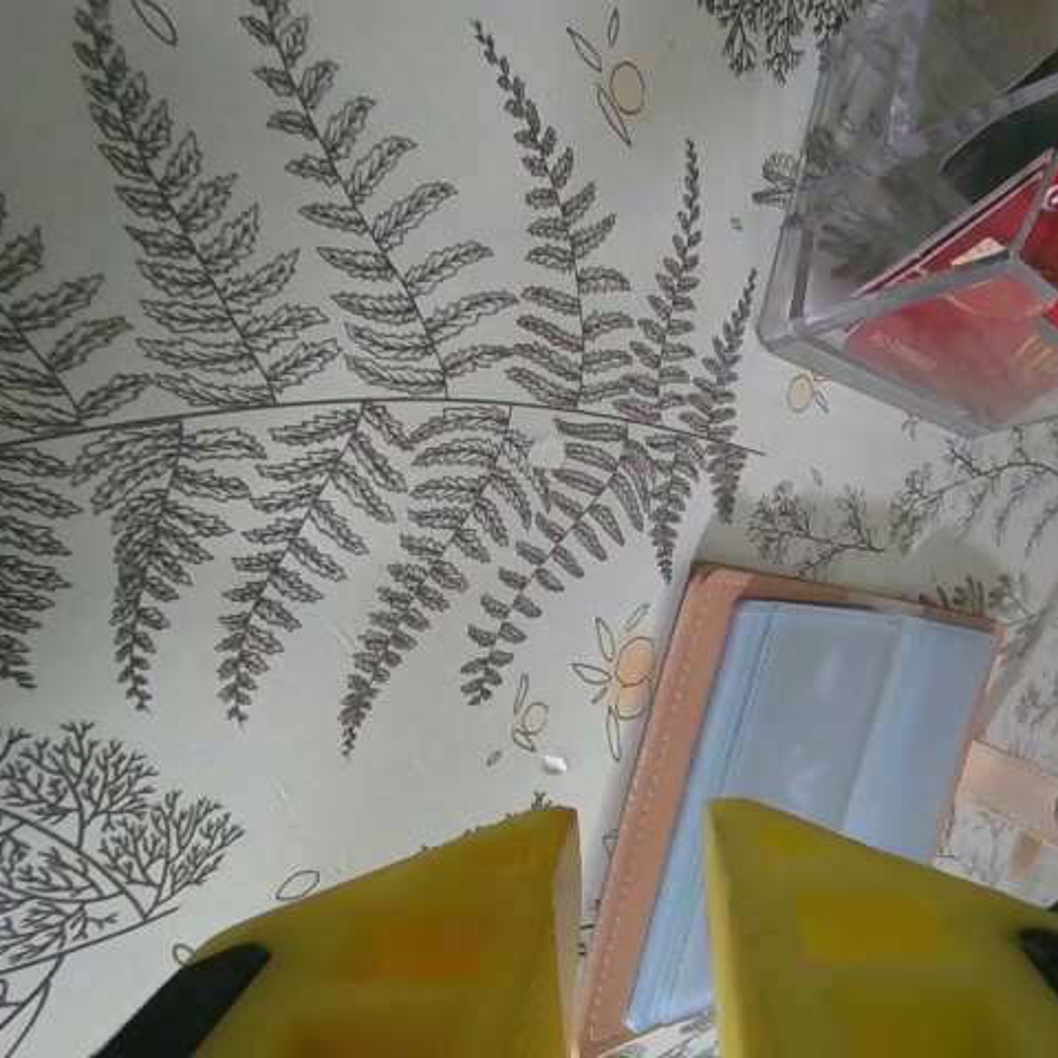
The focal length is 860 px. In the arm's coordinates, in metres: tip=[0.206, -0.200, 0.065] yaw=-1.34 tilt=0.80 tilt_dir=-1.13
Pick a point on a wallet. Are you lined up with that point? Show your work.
Wallet: pixel (823, 704)
Going straight down, the gripper lands at: (393, 688)
Offset right in the image ≈ 0.101 m
Offset up in the image ≈ -0.039 m
Image right, in the arm's axes = (cos(yaw), sin(yaw)) = (cos(-1.34), sin(-1.34)) = (0.229, -0.973)
Image up, in the arm's axes = (-sin(yaw), cos(yaw)) = (0.973, 0.229)
Move = offset right × image right + offset up × image up = 0.101 × (0.229, -0.973) + (-0.039) × (0.973, 0.229) = (-0.015, -0.107) m
New position = tip + move = (0.206, -0.200) + (-0.015, -0.107) = (0.191, -0.307) m
Length of the move = √((-0.015)² + (-0.107)²) = 0.108 m
Lined up (within 0.02 m)? 0.108 ≥ 0.02, so no
